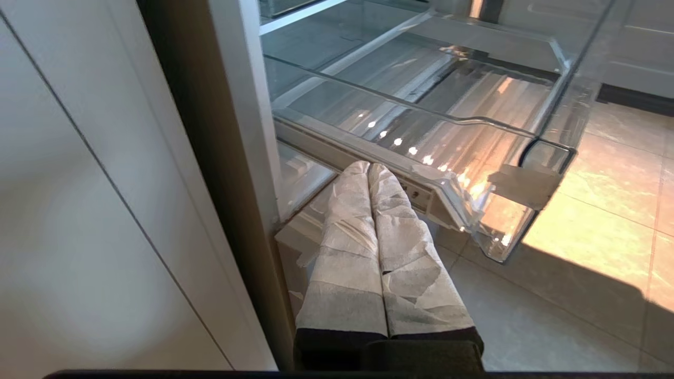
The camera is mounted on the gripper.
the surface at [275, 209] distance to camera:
0.411 m
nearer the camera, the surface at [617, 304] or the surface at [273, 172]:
the surface at [273, 172]
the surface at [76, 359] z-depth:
0.299 m
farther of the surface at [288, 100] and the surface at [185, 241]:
the surface at [288, 100]
